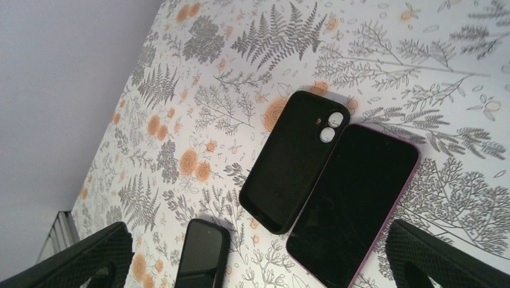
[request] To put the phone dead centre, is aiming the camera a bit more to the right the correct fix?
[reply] yes
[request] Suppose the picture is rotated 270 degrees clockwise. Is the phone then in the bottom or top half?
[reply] top
